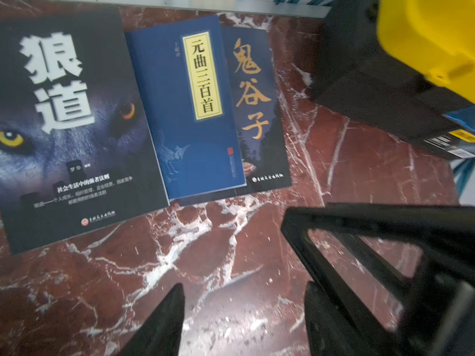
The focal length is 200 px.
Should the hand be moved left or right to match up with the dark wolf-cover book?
left

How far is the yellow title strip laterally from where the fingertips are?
left by 46 mm

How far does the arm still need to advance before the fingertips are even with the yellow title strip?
around 187 mm

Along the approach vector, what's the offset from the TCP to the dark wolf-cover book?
around 135 mm

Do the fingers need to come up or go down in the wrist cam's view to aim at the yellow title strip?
up

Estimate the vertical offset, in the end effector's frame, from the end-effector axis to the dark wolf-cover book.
up by 38 mm

